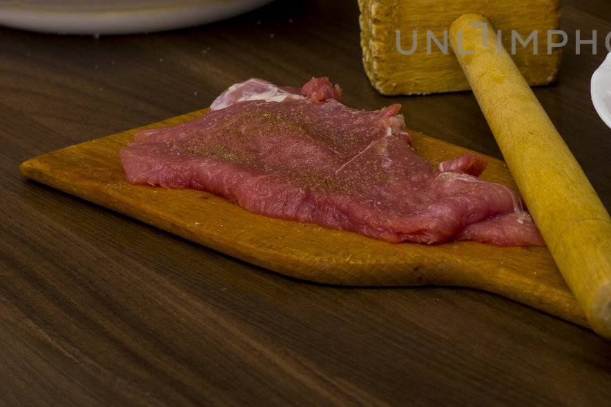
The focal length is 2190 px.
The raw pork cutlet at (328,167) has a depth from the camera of 29 inches.
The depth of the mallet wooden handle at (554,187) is 27 inches.
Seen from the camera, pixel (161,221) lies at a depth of 29 inches.
